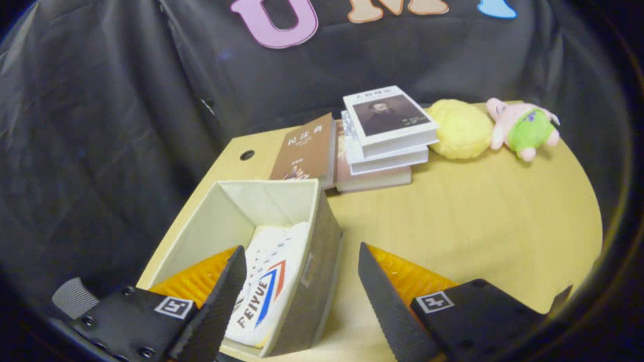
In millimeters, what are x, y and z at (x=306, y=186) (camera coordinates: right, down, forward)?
(-21, 8, 310)

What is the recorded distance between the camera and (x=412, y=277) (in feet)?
0.319

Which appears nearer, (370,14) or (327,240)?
(327,240)

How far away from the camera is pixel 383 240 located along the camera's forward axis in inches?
15.10

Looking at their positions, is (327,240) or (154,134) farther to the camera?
(154,134)

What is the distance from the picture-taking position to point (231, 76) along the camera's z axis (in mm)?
803

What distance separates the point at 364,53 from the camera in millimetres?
651

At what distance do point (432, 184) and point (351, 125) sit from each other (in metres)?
0.257

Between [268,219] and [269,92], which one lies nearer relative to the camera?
[268,219]

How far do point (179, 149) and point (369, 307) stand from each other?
0.903m

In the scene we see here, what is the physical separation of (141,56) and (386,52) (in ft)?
3.067

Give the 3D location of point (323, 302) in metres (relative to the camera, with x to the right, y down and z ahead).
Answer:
(0.005, 0.209, 0.293)

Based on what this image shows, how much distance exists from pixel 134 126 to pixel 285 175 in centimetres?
61.7

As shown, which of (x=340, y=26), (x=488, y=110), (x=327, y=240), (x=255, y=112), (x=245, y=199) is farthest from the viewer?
(x=255, y=112)

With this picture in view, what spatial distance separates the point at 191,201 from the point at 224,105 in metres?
0.543

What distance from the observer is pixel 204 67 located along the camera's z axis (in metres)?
0.743

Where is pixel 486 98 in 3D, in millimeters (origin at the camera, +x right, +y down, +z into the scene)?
(629, -334, 622)

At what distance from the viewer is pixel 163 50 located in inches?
23.18

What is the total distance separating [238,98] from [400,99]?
0.701 m

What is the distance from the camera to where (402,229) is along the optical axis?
0.388 m

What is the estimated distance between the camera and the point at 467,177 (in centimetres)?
41.4

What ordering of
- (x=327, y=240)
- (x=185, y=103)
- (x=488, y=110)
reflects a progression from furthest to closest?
(x=185, y=103) > (x=488, y=110) > (x=327, y=240)

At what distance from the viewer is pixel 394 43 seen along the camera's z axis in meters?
0.594
